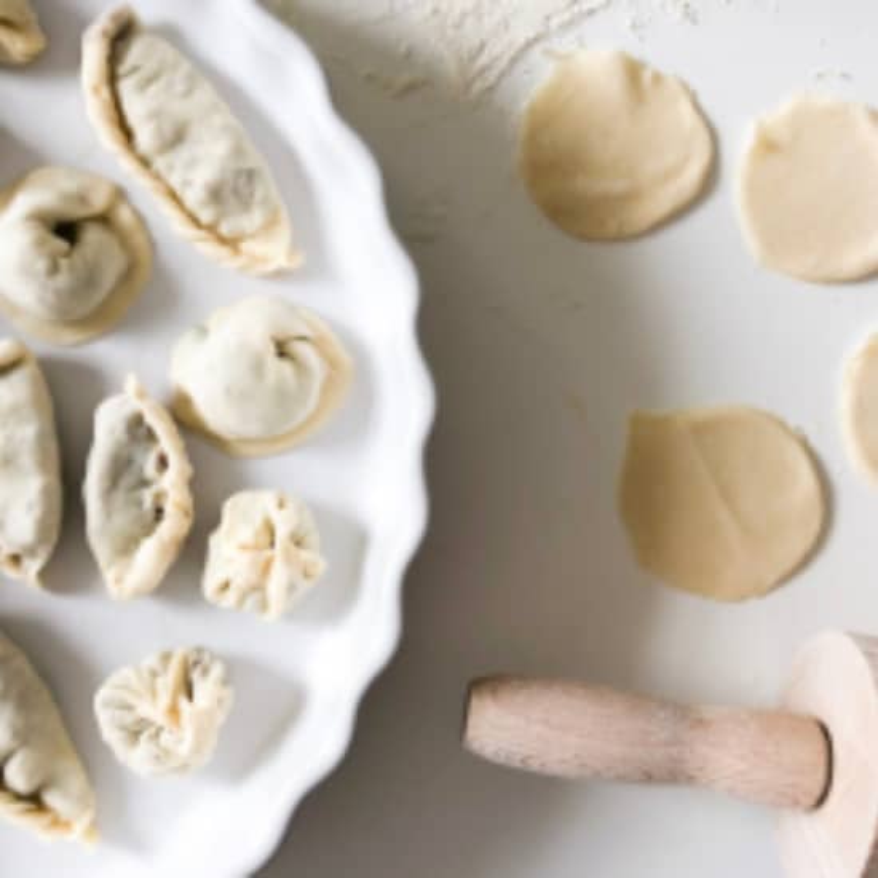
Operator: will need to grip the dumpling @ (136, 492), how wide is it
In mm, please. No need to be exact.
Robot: 32
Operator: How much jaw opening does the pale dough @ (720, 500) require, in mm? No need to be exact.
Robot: 65
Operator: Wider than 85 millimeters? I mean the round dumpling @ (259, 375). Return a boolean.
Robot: false
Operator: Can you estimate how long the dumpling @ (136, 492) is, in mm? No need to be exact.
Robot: 64
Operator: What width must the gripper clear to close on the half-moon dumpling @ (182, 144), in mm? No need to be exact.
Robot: 33
